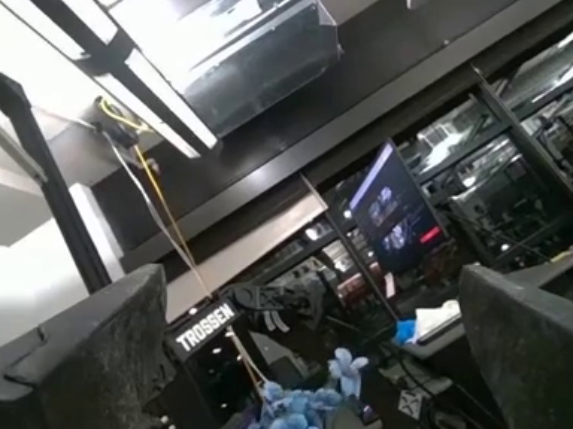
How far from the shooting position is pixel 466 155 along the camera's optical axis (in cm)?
376.9

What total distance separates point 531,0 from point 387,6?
106.1cm

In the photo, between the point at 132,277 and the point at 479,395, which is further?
the point at 479,395

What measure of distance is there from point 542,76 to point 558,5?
0.523 meters

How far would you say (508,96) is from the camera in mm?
3792

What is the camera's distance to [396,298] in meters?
1.716

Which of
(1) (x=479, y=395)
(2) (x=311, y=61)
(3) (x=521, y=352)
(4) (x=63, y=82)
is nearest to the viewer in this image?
(3) (x=521, y=352)

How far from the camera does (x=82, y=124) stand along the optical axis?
11.399 ft

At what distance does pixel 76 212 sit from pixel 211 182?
287.7 cm

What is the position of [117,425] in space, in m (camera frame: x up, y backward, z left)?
(-0.036, -0.082, 0.029)

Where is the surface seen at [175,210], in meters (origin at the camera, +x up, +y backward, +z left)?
(0.031, -3.779, 0.870)

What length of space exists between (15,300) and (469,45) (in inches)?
153.58

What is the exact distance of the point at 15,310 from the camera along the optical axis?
3.527m

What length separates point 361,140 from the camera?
370.9cm

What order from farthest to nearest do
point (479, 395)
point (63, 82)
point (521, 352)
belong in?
point (63, 82) → point (479, 395) → point (521, 352)

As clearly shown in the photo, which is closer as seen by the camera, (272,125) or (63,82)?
(63,82)

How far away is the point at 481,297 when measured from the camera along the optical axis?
9.9 cm

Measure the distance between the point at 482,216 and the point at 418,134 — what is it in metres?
0.799

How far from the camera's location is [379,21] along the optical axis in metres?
3.748

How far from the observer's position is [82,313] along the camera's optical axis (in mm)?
80

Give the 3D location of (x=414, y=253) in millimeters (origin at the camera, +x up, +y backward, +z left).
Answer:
(-118, -1482, -385)

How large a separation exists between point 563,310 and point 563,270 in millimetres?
1313

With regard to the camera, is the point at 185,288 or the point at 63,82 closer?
the point at 63,82
